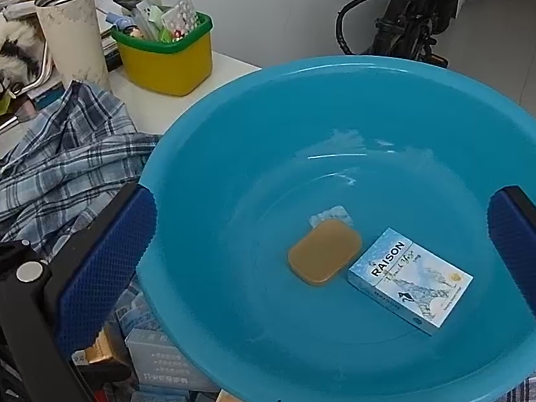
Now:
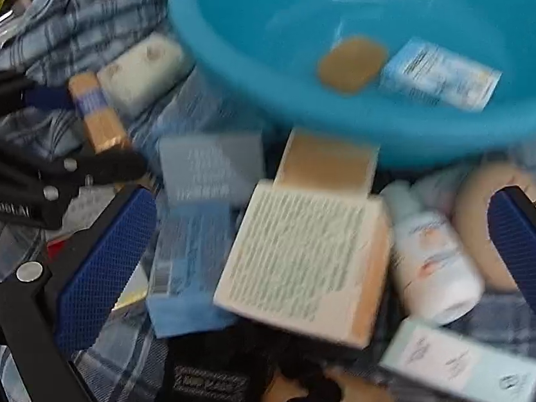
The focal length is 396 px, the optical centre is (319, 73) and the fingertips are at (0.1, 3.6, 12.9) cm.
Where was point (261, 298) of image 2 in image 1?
out of view
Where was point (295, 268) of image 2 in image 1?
out of view
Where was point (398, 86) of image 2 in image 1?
[364, 286]
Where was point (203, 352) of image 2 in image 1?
out of view
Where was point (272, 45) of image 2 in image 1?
[244, 223]
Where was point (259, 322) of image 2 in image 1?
out of view
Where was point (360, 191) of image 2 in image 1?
out of view
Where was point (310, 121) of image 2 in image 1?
[234, 393]
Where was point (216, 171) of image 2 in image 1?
[176, 367]
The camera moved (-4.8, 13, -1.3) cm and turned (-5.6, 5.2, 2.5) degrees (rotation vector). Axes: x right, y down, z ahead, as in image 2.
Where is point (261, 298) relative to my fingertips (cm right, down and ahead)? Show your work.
Same point in image 1: out of view, so can't triangulate
Estimated depth ~ 13.2 cm
Right of the camera ~ -2.2 cm
Down from the camera ~ 8.5 cm
From the fingertips = (right, down, depth) - fingertips = (-2.2, 8.5, 13.2) - (0.1, 3.6, 12.9) = (-2.3, 4.9, 0.3) cm
Would the fingertips close on that exact spot? no
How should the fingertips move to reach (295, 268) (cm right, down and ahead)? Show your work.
Same point in image 1: out of view, so can't triangulate
Estimated depth ~ 13.8 cm
Right of the camera ~ -0.9 cm
Down from the camera ~ 7.4 cm
From the fingertips = (right, down, depth) - fingertips = (-0.9, 7.4, 13.8) - (0.1, 3.6, 12.9) = (-1.0, 3.8, 0.9) cm
Would the fingertips close on that exact spot? no
